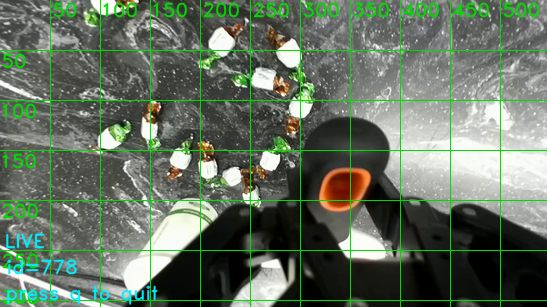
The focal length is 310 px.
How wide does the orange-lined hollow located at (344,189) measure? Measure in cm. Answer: 2.2 cm
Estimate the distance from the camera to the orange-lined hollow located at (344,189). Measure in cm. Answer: 14.9 cm
